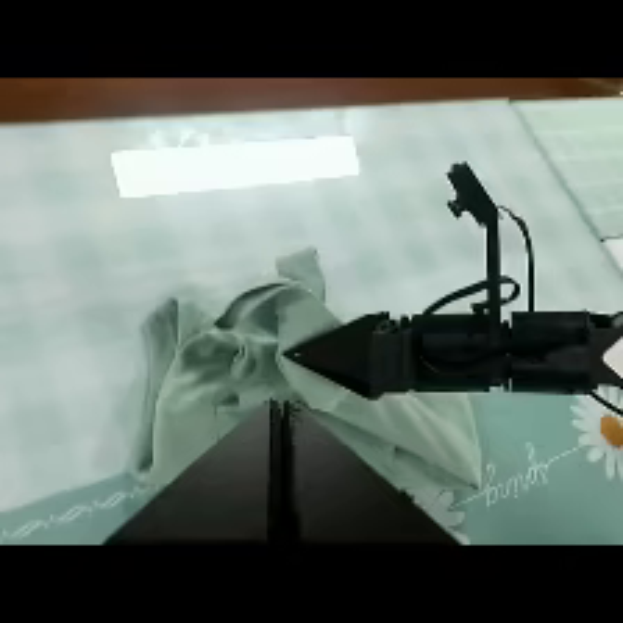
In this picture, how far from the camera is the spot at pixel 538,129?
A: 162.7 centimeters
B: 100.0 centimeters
B
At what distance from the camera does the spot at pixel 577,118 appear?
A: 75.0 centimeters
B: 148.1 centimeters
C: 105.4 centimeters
C
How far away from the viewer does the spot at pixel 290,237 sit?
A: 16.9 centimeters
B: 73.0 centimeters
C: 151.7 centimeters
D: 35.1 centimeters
B
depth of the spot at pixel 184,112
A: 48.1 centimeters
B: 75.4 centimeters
B
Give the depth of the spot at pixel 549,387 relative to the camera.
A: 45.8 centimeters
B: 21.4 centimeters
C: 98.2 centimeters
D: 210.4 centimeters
A
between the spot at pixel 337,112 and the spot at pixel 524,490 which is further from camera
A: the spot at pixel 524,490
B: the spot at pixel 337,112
B
